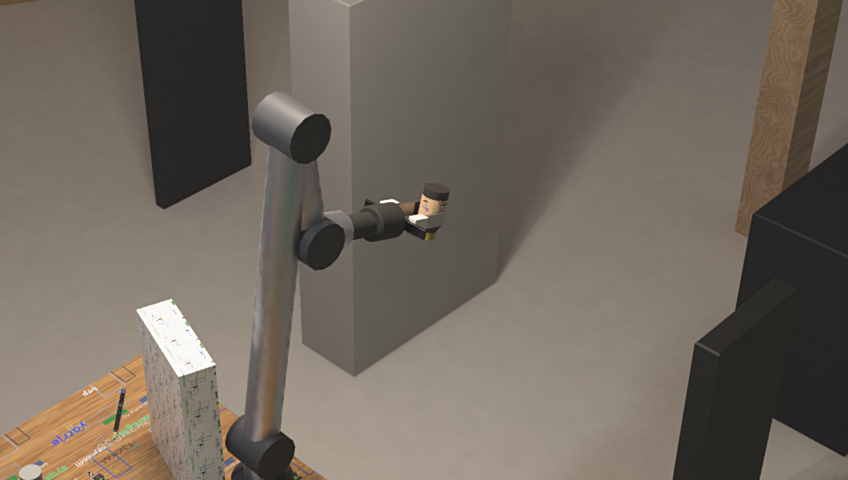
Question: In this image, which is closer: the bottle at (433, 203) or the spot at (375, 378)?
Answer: the bottle at (433, 203)

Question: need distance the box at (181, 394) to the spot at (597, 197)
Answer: 2.33m

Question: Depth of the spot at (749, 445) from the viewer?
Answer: 3.04m

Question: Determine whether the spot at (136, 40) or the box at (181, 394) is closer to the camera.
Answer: the box at (181, 394)

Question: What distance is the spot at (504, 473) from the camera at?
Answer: 3.39m

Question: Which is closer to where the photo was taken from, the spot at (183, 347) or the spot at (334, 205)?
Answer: the spot at (183, 347)

